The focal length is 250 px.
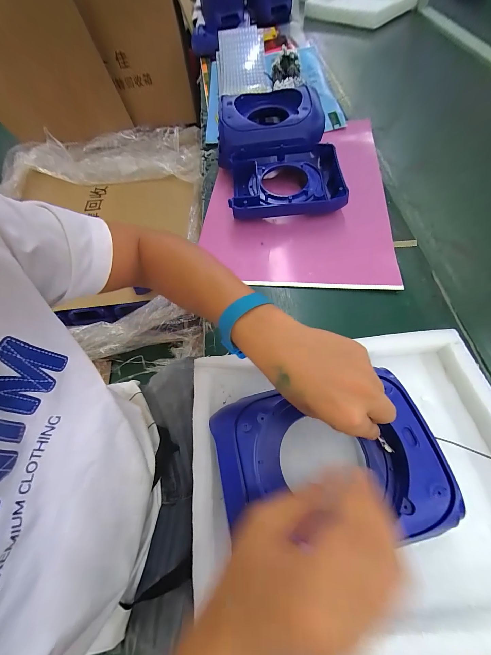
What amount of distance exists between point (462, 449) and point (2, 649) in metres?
0.466

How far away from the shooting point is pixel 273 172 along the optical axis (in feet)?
1.898

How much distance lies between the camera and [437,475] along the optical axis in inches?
9.36

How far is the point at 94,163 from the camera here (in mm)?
1381

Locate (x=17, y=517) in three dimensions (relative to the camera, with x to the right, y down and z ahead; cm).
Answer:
(-21.1, 17.6, 23.3)

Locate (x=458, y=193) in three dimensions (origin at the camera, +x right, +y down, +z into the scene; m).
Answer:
(0.964, -0.607, 1.134)

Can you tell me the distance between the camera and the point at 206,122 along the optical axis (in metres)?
0.744

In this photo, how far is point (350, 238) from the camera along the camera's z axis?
0.469m

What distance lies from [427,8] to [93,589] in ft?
7.547

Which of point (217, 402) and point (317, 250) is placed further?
point (317, 250)

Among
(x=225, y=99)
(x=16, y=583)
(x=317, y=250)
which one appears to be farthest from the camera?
(x=225, y=99)

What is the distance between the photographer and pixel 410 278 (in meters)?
0.429

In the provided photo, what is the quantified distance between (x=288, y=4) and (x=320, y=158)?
61.93 inches

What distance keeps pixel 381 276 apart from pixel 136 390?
19.14 inches

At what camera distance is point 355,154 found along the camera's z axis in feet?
1.895

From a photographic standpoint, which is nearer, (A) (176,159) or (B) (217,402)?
(B) (217,402)

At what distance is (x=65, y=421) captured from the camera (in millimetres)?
279

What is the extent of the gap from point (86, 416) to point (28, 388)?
0.071m

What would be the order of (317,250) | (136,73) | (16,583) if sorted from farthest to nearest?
(136,73) > (317,250) > (16,583)

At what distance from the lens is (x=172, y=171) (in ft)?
4.212

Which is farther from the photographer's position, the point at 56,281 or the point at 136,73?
the point at 136,73

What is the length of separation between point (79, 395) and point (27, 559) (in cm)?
15.0

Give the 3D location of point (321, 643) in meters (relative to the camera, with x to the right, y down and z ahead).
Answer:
(0.044, 0.184, 0.146)
